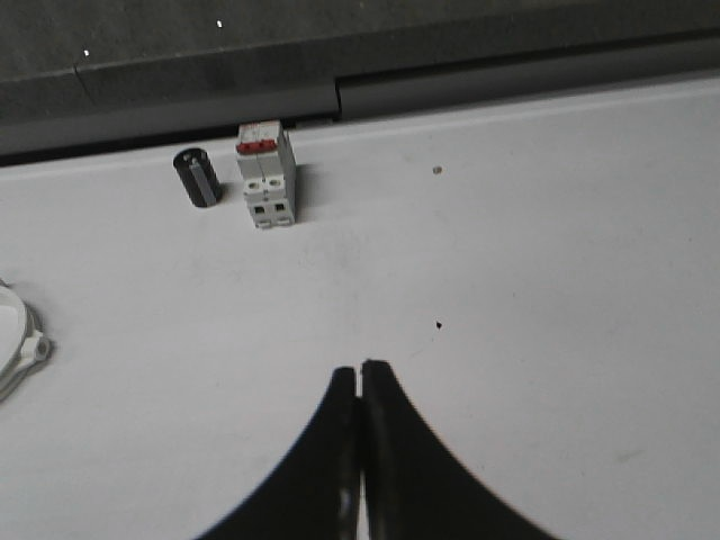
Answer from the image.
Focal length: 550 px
The depth of the surface at <674, 86> is 53.5 centimetres.
In camera coordinates, the surface at <165, 18> has a depth of 54.5 centimetres.
The scene depth at the surface at <509, 426> is 33.6 centimetres.
The surface at <417, 333> sits 38.9 centimetres from the camera.
The surface at <444, 486> appears at a camera distance of 7.0 centimetres.
The real-world distance between the surface at <674, 86> and the surface at <165, 18> is approximately 49.5 centimetres.
From the viewpoint of this photo, the surface at <594, 21> is 47.8 centimetres away.
The depth of the surface at <484, 375> is 36.1 centimetres.
